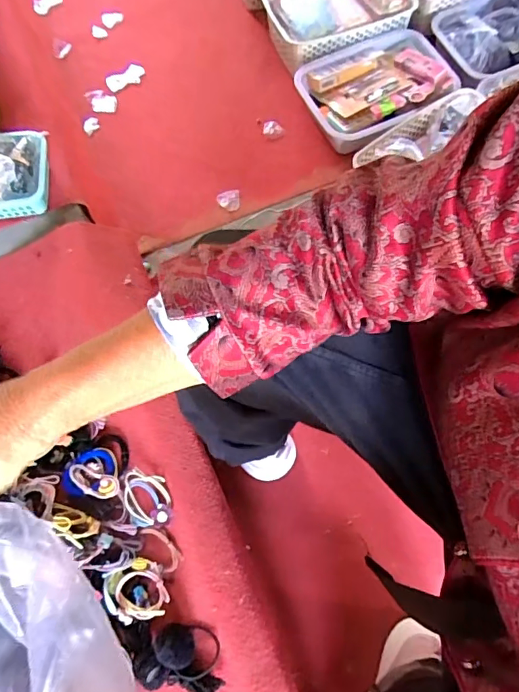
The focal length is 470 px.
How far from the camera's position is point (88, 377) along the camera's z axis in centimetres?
24.8

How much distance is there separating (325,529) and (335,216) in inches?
22.39

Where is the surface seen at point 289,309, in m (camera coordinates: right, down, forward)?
(0.018, -0.022, 0.276)

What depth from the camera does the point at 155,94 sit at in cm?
102.9

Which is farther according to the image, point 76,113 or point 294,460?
point 76,113

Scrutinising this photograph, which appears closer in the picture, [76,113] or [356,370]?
[356,370]

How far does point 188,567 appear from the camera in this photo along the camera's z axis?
529 mm

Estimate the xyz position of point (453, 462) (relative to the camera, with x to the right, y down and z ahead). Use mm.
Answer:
(115, 69, 275)

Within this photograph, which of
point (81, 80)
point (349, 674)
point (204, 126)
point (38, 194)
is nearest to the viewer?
point (349, 674)

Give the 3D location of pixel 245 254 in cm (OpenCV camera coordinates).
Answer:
(-0.8, -5.3, 27.5)

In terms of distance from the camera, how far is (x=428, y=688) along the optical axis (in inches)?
18.85

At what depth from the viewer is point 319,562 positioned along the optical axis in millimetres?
689

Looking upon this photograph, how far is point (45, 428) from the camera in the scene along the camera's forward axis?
0.241 meters

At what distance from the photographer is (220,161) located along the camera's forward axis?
0.958 m

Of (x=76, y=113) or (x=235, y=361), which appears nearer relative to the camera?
(x=235, y=361)

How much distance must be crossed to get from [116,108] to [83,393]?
999 millimetres

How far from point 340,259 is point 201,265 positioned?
0.081m

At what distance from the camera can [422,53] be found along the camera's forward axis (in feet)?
3.118

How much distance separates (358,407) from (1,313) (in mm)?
554

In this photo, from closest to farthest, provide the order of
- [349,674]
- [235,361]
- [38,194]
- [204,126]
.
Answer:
1. [235,361]
2. [349,674]
3. [38,194]
4. [204,126]

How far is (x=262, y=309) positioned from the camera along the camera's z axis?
0.271m

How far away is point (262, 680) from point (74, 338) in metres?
0.472

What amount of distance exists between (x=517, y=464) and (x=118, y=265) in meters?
0.573
